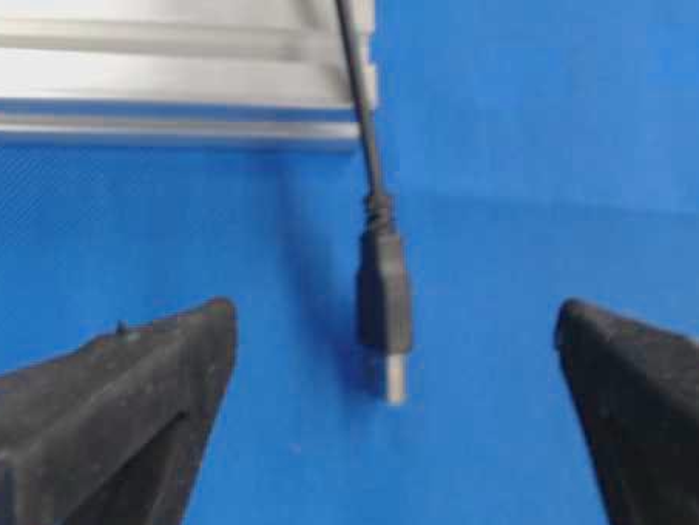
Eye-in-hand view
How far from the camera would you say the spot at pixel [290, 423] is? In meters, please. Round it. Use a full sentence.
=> The spot at pixel [290, 423] appears at a camera distance of 0.23m.
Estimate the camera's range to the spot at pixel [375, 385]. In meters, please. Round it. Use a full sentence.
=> In camera coordinates, the spot at pixel [375, 385] has a depth of 0.23m.
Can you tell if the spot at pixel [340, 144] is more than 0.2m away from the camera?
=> yep
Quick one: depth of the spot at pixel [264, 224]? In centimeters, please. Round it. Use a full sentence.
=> The camera is separated from the spot at pixel [264, 224] by 24cm.
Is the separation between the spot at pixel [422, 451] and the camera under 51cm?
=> yep
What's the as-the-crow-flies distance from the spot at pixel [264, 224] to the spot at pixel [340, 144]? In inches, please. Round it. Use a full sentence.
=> As the crow flies, the spot at pixel [264, 224] to the spot at pixel [340, 144] is 1in.
